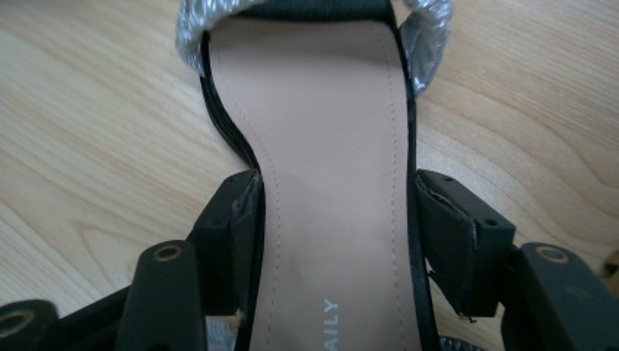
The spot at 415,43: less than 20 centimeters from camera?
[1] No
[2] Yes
2
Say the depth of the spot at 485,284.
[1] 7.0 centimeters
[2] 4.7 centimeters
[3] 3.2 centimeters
1
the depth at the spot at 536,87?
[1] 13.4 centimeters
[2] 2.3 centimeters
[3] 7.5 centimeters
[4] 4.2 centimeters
1
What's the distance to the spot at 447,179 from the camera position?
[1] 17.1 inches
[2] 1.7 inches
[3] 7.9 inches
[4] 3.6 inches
4
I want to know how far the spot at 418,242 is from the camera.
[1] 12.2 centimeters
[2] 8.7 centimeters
2
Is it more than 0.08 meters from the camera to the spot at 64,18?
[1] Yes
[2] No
1
